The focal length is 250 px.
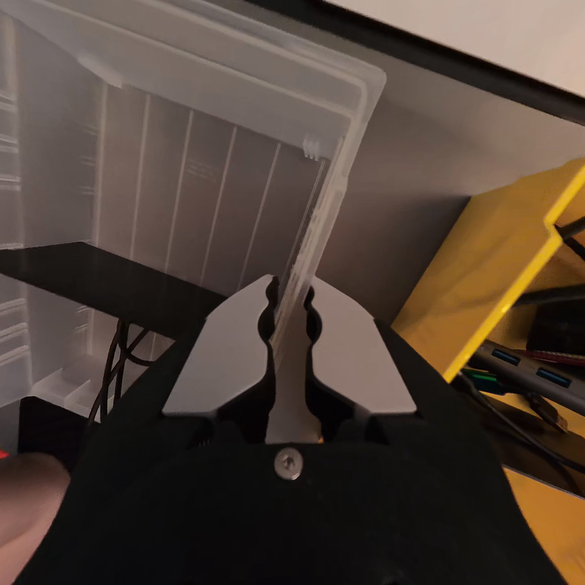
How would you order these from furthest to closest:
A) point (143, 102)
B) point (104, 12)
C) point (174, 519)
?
point (143, 102), point (104, 12), point (174, 519)

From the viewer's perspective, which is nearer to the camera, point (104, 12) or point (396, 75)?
point (104, 12)

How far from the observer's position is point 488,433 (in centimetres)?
16.0

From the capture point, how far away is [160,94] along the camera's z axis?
17.5cm

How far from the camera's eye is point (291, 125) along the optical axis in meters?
0.14

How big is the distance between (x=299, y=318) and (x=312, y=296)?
10.9 centimetres

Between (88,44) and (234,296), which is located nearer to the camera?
(234,296)

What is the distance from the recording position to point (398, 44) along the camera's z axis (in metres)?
0.15

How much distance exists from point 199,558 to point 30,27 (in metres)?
0.26

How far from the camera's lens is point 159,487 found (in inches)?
1.84

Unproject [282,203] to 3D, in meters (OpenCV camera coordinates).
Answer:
(-0.008, -0.069, 0.191)

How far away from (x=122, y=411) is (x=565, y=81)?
0.27 meters

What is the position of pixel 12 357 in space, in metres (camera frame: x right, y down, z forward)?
(-0.231, 0.053, 0.203)

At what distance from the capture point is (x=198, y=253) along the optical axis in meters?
0.21

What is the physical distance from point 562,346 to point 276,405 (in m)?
0.23

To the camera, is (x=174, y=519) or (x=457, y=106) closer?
(x=174, y=519)

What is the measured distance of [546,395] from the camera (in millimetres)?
133

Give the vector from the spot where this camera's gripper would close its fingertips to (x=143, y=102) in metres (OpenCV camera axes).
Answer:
(-0.111, -0.135, 0.039)

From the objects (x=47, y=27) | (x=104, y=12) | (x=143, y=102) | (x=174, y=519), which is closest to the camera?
(x=174, y=519)

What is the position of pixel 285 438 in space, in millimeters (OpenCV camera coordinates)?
(-7, 159, 267)

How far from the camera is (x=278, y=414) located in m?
0.26

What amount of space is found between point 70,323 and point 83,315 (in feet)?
0.04

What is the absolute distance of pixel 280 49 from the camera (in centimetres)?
8.1

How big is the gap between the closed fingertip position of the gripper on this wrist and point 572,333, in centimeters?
18.5

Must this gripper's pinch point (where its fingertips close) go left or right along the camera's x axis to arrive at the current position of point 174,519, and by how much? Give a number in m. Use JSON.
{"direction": "left", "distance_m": 0.019}

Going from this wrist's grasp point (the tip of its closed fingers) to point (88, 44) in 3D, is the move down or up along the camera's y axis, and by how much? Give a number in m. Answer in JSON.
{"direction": "up", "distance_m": 0.128}
